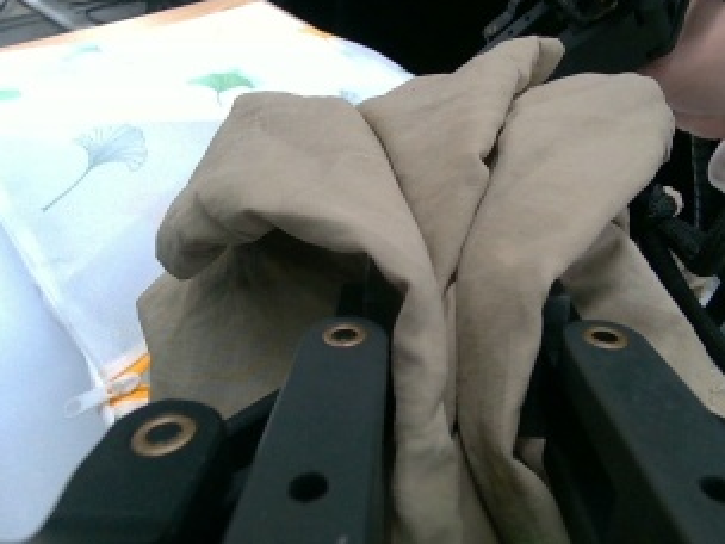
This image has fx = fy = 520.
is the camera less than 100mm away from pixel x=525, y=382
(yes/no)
yes
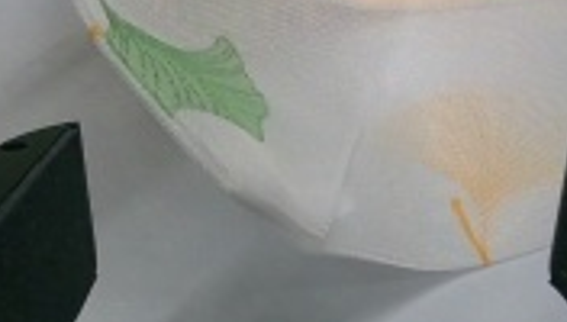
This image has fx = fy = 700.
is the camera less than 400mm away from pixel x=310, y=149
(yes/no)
yes
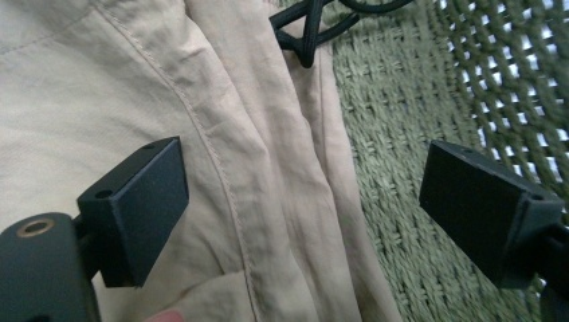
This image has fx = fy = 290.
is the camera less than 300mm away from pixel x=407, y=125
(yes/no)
yes
